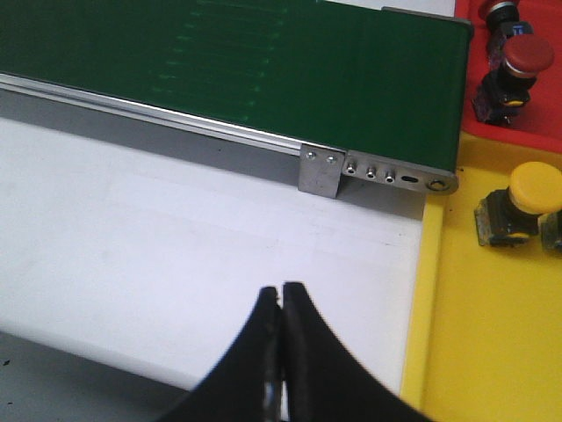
Query: If a banner gradually covered the image from the top down, which of the red-capped push button near (529, 54) or the yellow-capped btn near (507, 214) would be hidden first?
Result: the red-capped push button
Query: If I rotate the picture 90 degrees clockwise, is the gripper above or below the yellow-capped btn?
Result: above
